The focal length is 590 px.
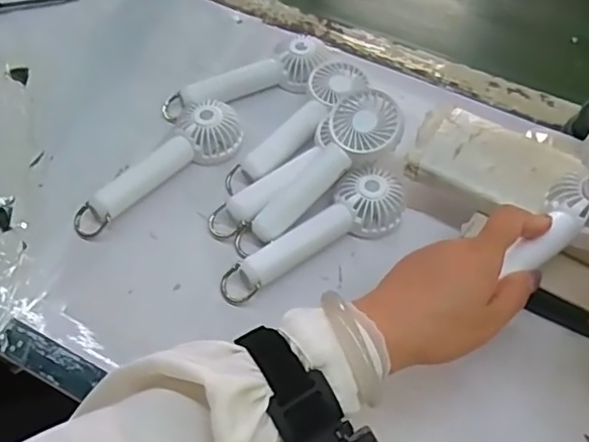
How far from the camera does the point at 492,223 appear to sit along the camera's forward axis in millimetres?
371

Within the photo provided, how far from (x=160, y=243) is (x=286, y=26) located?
29.0 centimetres

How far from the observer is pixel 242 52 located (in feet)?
1.994

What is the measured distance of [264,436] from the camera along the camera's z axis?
0.300m

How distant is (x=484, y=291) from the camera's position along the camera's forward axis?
0.348 m

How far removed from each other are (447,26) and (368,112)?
0.269 meters

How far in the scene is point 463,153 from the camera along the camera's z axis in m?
0.458

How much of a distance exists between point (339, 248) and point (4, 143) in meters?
0.312

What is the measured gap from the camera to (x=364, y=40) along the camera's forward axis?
2.014 ft

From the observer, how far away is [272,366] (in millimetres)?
322

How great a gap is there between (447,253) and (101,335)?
0.246 metres

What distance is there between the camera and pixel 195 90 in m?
0.540

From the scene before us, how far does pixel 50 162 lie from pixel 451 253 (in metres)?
0.348

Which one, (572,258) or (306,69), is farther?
(306,69)

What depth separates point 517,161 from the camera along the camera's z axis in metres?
0.454

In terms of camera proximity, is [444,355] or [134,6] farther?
[134,6]

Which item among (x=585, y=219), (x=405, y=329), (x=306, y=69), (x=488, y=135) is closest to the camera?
(x=405, y=329)

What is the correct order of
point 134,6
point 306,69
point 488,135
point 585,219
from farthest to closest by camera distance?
1. point 134,6
2. point 306,69
3. point 488,135
4. point 585,219

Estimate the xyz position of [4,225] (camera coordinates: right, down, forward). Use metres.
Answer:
(-0.234, 0.004, 0.479)

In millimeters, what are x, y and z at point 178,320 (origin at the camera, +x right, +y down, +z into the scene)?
(-85, 73, 435)

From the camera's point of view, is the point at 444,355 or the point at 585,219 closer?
the point at 444,355

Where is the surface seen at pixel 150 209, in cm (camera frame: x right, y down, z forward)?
(-11.8, -1.0, 48.6)

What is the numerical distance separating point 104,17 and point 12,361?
371 mm
